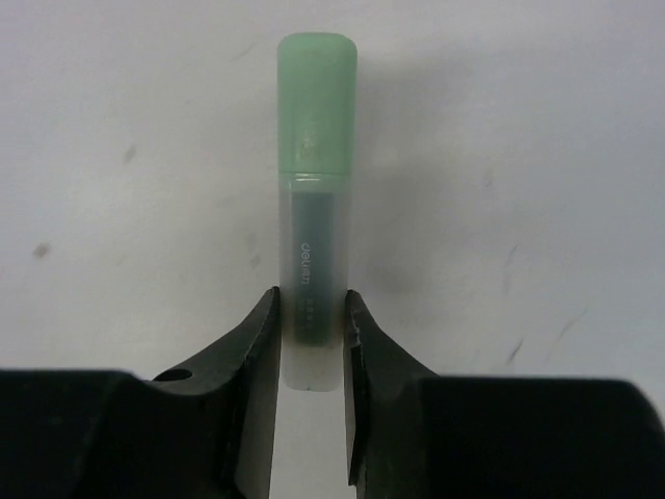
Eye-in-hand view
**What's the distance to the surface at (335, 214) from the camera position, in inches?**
5.1 in.

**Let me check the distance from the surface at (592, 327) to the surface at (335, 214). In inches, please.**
5.3 in.

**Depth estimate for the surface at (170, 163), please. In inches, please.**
7.4 in.

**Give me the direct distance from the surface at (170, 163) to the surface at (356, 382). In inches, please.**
6.0 in.

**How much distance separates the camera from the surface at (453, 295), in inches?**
7.3 in.

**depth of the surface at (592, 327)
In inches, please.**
7.1 in.

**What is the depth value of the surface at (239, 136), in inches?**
7.1 in.

